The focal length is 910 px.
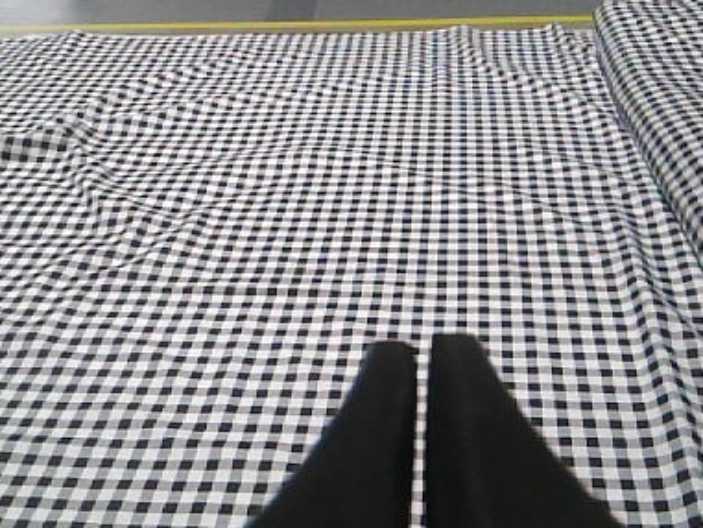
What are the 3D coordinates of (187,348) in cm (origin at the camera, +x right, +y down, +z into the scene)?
(-14.5, 7.4, 84.5)

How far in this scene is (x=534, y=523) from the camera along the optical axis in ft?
0.25

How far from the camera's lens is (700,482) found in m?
0.66

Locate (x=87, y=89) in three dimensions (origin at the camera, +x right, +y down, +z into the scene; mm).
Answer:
(-385, -256, 1364)

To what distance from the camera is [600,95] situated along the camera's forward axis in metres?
1.24

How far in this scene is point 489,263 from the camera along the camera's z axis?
3.035ft

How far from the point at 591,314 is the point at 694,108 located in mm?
362

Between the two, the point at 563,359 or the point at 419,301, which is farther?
the point at 419,301

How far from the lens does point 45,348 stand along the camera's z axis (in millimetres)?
863

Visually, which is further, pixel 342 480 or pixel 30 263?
pixel 30 263

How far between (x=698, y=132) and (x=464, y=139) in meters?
0.29

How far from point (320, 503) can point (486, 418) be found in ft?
0.07

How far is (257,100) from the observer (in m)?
1.29

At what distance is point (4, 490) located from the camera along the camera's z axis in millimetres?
725

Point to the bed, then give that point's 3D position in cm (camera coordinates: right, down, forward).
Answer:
(220,191), at (-15.3, -8.5, 108.3)

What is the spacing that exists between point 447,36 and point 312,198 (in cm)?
56.2

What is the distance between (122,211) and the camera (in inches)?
41.52
